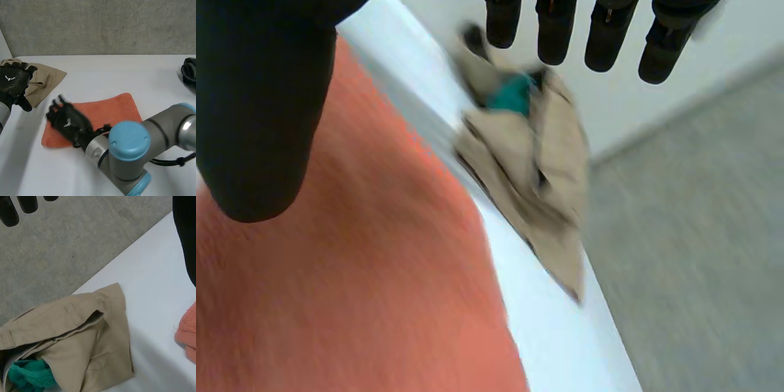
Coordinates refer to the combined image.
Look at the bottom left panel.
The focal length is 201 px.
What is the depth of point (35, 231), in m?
0.650
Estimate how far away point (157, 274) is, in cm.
43.3
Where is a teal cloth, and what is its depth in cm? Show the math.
Pixel: (22, 373)
Edges: (8, 376), (52, 375)
Apparent size = sqrt((52 - 8)**2 + (376 - 375)**2) = 44 px
True size ~ 6.3 cm
Depth = focal length * true size / apparent size = 201 * 6.3 / 44 = 28.8 cm
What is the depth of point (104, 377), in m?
0.289
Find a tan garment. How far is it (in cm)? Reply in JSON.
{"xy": [68, 346], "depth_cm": 32.8}
